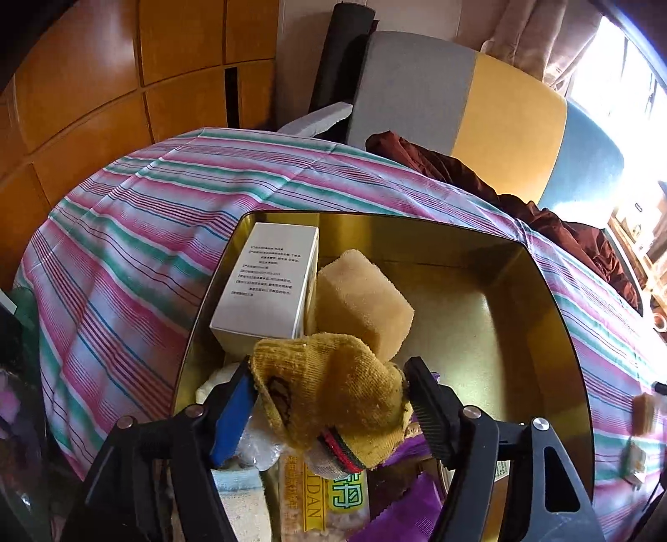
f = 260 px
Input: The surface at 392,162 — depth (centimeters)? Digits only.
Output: 37.4
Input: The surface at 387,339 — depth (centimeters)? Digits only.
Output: 14.1
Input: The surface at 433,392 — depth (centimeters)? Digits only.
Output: 8.3
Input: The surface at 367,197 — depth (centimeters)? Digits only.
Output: 31.1
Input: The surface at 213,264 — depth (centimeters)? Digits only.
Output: 22.9
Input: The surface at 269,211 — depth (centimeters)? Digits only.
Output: 20.1
